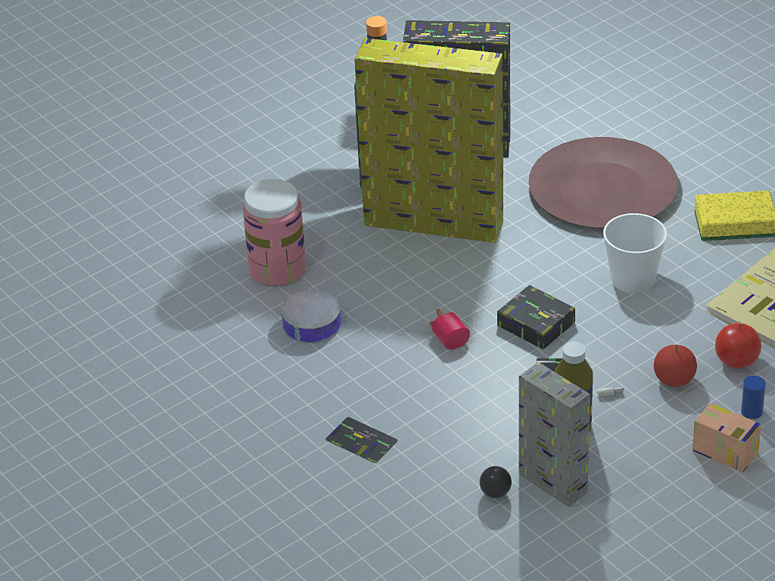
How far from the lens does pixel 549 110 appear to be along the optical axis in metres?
3.64

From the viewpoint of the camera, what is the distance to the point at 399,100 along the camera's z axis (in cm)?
326.0

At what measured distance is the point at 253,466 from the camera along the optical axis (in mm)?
3043

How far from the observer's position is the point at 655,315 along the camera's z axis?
3247 millimetres

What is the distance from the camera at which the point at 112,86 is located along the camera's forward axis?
12.275ft

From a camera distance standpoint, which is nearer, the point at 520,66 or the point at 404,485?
the point at 404,485

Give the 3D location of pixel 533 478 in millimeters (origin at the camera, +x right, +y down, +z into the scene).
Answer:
(195, 250, 2989)

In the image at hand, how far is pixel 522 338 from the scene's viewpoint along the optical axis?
3218 mm

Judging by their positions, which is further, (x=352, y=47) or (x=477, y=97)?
(x=352, y=47)

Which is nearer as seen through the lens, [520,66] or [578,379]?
[578,379]

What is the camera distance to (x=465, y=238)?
3.40m

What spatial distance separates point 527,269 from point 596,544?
1.846ft

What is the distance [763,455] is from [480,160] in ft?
2.02

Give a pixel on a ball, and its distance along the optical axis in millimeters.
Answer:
[495, 482], 2951 millimeters

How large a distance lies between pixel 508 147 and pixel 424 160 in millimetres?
257

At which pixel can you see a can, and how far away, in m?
(311,315), 3.223 m

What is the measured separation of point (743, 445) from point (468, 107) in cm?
64.6

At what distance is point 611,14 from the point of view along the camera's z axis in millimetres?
3848

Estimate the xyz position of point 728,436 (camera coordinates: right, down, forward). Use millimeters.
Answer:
(452, 194, 2975)
